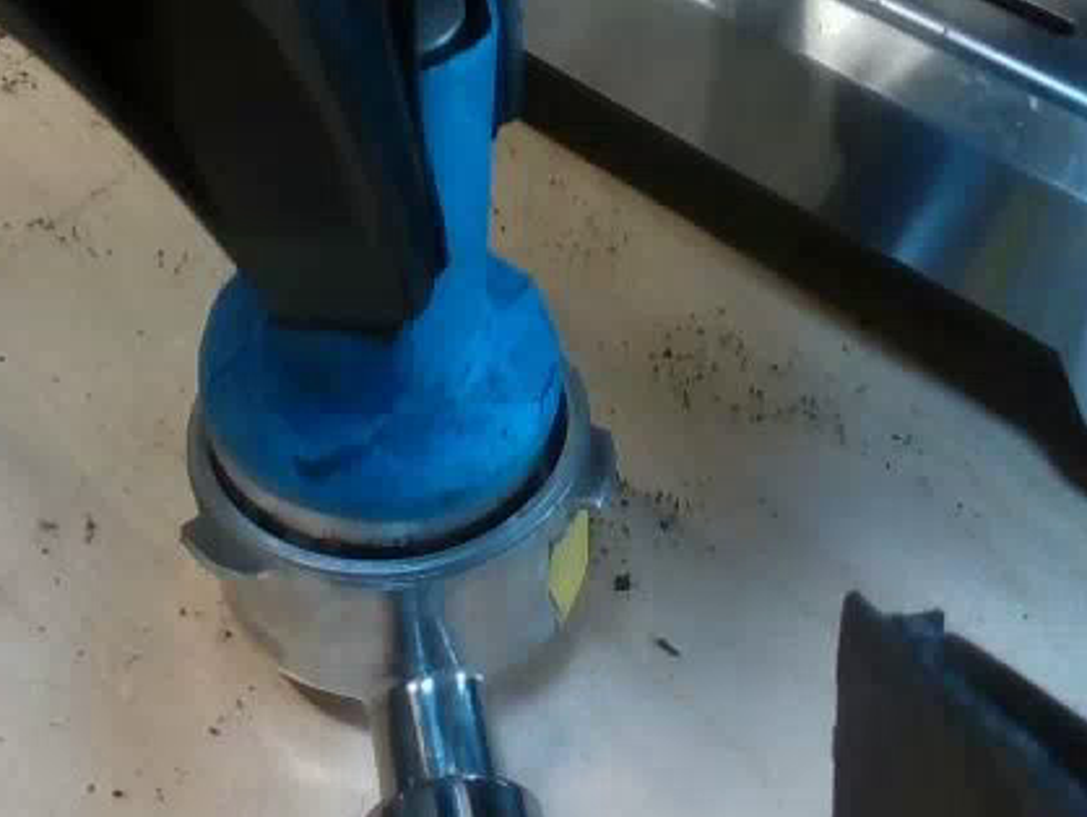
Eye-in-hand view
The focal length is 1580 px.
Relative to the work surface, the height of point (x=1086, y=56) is 56 mm.
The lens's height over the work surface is 222 mm.
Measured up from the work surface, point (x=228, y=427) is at 54 mm.
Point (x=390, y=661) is 26 mm above the work surface.
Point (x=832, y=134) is 40 mm above the work surface.
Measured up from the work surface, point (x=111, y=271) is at 0 mm.
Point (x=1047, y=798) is 143 mm above the work surface.
